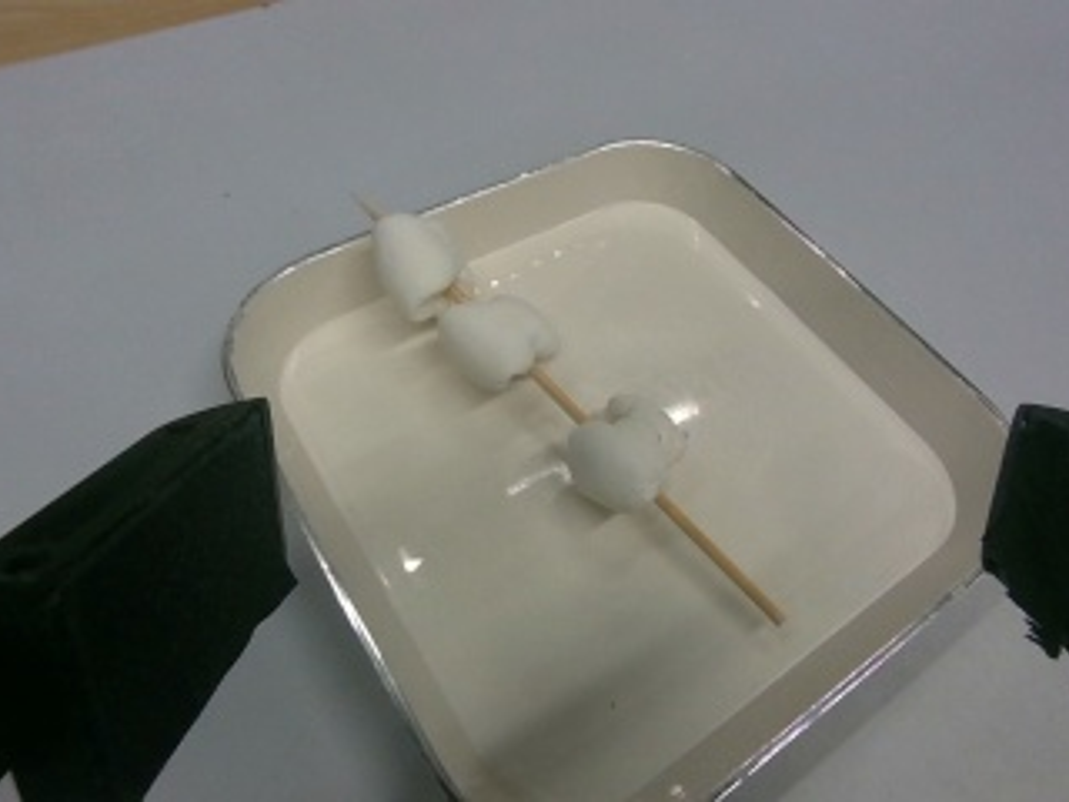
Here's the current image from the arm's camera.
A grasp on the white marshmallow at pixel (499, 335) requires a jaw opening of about 2.3 cm.
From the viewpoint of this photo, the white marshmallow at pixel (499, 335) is 17.4 cm away.
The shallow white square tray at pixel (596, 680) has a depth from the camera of 14.8 cm.
